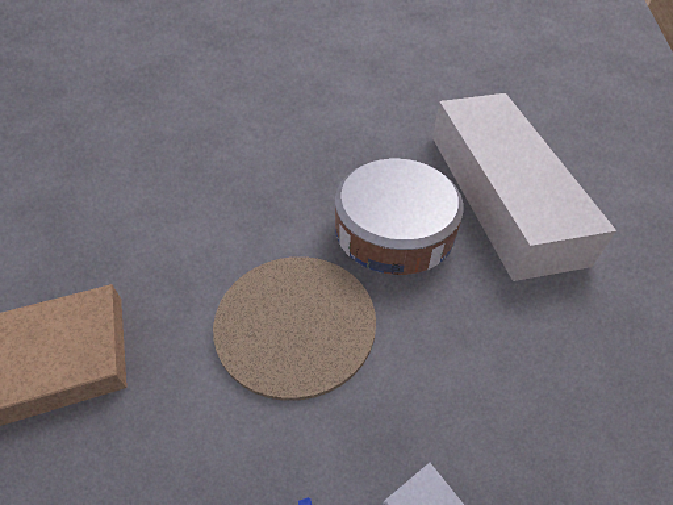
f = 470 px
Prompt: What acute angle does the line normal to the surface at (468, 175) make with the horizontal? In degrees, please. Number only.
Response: 0

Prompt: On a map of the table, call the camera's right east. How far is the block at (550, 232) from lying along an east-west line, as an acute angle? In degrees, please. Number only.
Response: 78

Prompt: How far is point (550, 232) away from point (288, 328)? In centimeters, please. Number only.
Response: 17.0

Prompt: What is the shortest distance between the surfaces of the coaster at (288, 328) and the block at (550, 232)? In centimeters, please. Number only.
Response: 9.5

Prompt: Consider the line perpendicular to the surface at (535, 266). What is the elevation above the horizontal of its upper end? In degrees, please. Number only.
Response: 0

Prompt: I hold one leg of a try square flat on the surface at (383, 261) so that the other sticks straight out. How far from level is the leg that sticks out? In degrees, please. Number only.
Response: 0

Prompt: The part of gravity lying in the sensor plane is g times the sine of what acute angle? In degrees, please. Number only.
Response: 40

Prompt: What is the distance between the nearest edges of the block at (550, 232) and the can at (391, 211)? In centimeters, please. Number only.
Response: 2.1

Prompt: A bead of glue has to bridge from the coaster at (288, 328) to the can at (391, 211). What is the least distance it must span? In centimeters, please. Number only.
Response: 0.9

